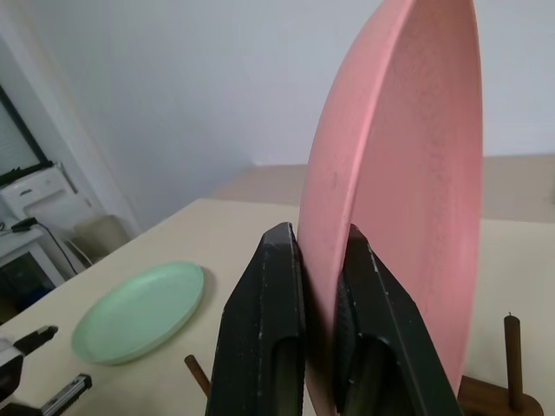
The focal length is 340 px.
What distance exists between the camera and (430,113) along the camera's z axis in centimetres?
16.4

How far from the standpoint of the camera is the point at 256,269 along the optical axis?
0.070m

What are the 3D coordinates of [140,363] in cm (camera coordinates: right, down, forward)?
(-16.0, 18.8, 41.0)

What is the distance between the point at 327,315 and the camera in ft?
0.213

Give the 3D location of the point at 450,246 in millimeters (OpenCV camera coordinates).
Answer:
(105, 23, 202)

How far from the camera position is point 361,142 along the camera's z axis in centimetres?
6.4

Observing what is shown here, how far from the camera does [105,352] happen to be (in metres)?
0.440

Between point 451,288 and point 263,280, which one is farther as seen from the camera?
point 451,288

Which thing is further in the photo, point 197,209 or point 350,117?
point 197,209

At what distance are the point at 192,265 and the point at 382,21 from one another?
53.1cm

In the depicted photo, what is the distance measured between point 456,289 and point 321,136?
0.167 metres

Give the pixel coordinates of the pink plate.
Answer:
(408, 173)

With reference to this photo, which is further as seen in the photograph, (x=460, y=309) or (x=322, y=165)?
(x=460, y=309)

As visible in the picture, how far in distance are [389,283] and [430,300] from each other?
14.2 centimetres

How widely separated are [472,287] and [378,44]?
18.2cm

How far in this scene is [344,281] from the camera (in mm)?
64

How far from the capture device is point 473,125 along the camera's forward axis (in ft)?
0.618

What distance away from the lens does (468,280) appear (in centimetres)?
20.1
